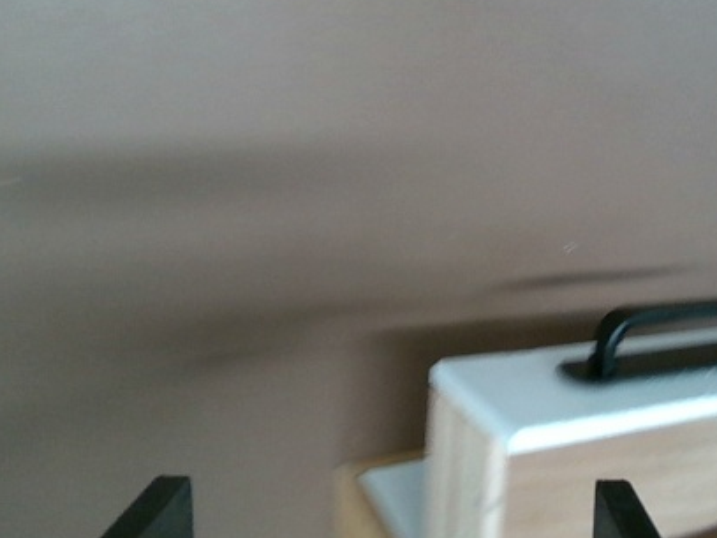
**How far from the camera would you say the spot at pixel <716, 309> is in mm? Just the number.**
376

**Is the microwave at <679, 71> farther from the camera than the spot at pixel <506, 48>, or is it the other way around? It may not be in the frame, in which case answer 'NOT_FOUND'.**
NOT_FOUND

